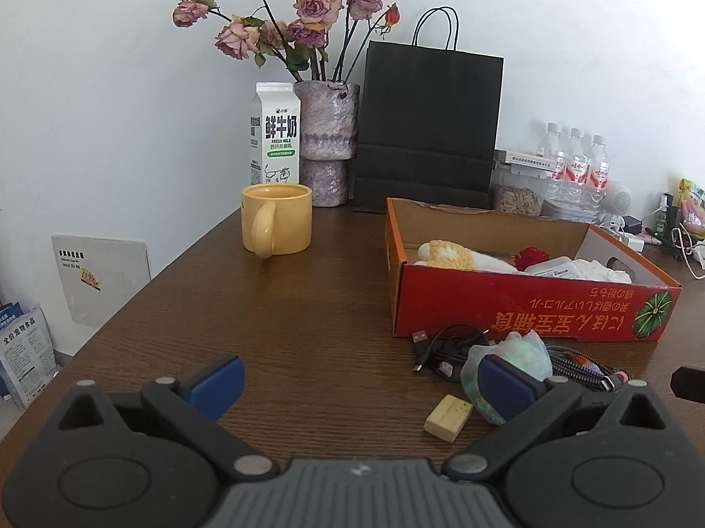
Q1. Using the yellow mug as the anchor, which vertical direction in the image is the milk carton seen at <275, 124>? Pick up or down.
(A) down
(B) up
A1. B

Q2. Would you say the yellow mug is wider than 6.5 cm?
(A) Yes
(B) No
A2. A

